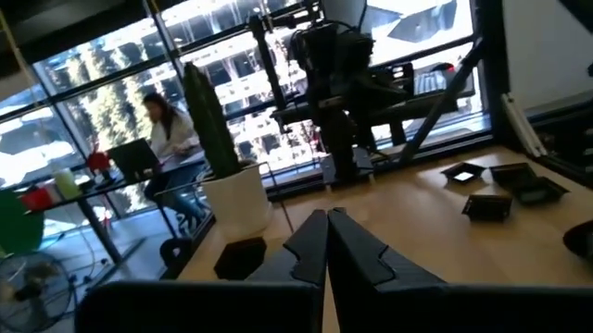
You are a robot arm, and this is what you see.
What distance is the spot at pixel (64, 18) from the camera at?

9.7 feet.

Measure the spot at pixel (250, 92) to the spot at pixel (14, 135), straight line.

9.2 feet.

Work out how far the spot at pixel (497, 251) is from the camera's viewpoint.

1.3 feet.

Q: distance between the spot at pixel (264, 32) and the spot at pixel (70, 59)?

10.3 feet.

